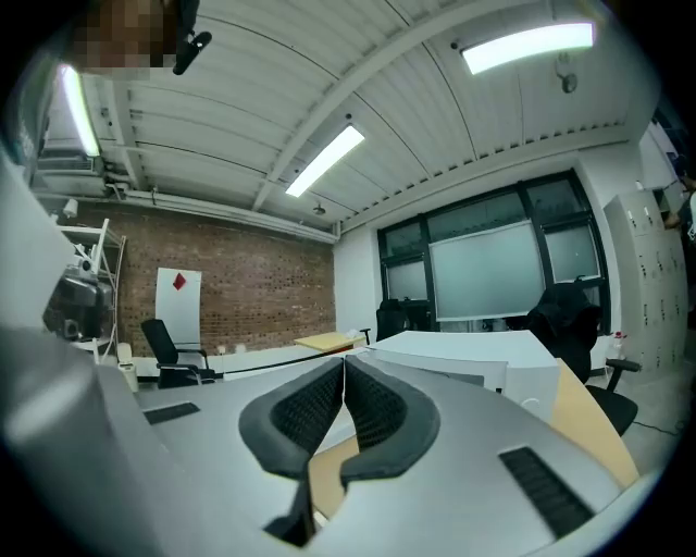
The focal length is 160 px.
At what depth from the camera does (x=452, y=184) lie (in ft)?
6.825

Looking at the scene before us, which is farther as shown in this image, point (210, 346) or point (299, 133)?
point (210, 346)

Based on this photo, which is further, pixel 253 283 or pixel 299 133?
pixel 253 283

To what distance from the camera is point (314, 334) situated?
3325 mm

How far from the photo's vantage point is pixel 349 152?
74.33 inches

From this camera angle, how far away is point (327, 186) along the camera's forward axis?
2.524 metres

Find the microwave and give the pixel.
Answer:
[479,354]

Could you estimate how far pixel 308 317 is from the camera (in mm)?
3300

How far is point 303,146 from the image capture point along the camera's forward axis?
1708mm

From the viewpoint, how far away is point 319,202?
2934 mm

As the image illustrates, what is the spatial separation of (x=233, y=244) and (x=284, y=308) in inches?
58.64

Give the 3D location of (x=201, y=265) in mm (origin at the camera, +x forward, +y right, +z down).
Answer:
(2140, -2310, -145)

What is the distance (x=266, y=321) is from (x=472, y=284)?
345.9 centimetres

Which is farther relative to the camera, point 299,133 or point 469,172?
point 469,172

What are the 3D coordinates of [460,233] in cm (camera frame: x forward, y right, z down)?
(237.5, 188.8, -69.1)

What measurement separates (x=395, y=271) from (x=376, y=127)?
2410mm

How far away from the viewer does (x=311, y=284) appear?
3.482 meters

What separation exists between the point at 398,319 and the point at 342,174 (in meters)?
2.385
